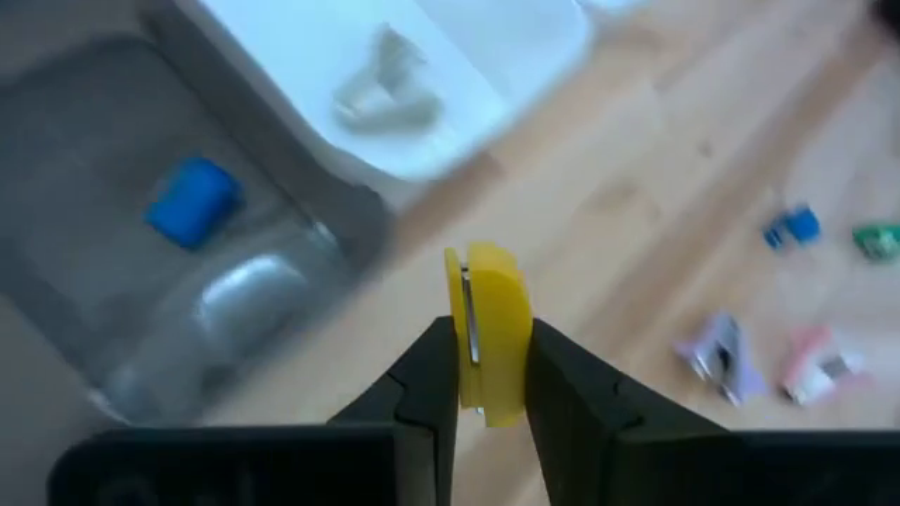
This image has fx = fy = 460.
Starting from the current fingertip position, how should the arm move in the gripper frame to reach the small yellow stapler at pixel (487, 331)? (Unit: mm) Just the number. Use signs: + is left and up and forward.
[3, 10, -15]
